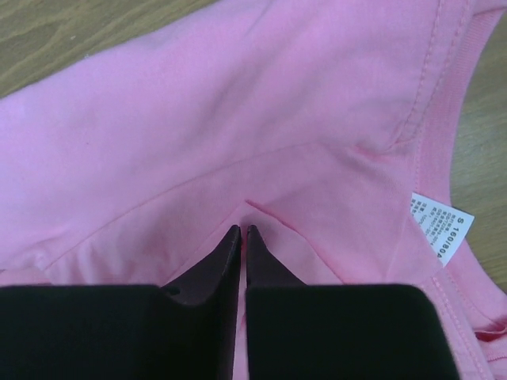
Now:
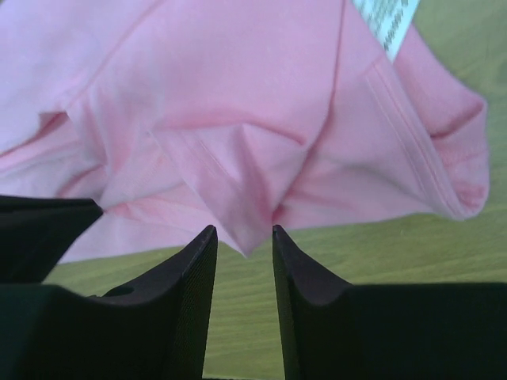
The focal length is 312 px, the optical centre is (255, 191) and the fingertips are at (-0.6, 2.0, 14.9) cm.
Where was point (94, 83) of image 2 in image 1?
[85, 242]
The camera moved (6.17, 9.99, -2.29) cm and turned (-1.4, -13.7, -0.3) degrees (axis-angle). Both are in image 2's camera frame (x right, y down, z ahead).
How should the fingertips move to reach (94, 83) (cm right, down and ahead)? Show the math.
Match in image 1: (85, 242)
Lens distortion: small
Without the rotation = (85, 242) rotated by (1.4, 13.7, 0.3) degrees = (172, 229)
Parallax in y = 229 - 83 = 146 px
Pixels from centre = 229 - 191 = 38 px
Depth = (focal length * move down - pixels from centre * move ahead) / parallax = (312 * 9.99 - 38 * (-2.29)) / 146 = (3116.88 - (-87.02)) / 146 = 3203.9 / 146 = 21.9 cm
Right of the camera ~ -11.4 cm
Down from the camera ~ -7.7 cm
Offset = (right, down, depth) - fingertips = (-11.4, -7.7, 21.9) - (-0.6, 2.0, 14.9) = (-10.8, -9.7, 7.0) cm
Would closing now pinch that exact spot? no
